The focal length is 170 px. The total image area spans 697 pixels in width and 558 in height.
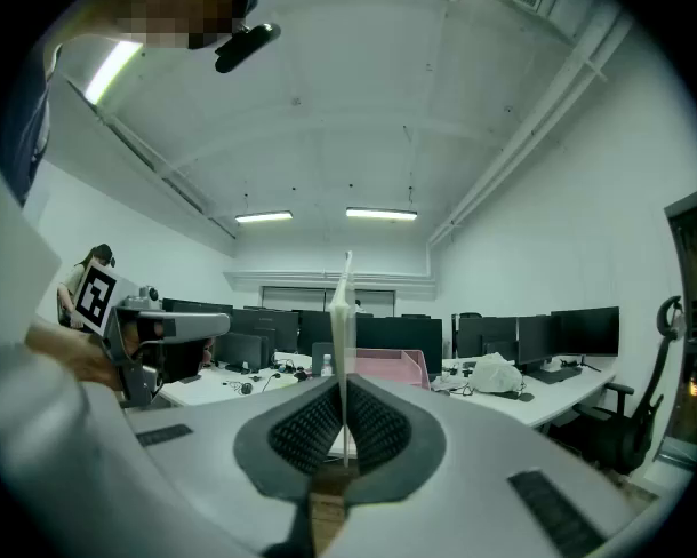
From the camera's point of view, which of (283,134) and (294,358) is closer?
(294,358)

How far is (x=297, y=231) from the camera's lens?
13.543 feet

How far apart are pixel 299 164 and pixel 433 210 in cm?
268.1

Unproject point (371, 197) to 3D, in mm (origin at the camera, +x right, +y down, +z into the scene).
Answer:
(449, -1576, 3138)

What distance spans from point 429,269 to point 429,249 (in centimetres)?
46.1

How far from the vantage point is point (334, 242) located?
406.7cm

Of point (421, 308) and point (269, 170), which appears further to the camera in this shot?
point (421, 308)

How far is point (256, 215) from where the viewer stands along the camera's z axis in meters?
2.754

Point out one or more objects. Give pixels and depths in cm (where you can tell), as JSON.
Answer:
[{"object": "organizer", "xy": [394, 366], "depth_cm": 70.6}, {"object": "notebook", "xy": [344, 321]}]

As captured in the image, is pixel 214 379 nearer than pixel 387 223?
Yes

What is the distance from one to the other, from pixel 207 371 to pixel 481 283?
136.54 inches

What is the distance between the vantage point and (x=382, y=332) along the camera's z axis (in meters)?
0.885

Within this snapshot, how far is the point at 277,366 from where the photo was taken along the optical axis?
1.124 metres

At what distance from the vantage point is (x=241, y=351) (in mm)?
1043

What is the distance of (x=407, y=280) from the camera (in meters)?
3.839

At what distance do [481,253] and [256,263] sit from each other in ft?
15.732

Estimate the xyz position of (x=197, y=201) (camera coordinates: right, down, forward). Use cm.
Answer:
(-330.8, -170.8, 289.5)

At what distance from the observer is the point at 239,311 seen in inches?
48.99
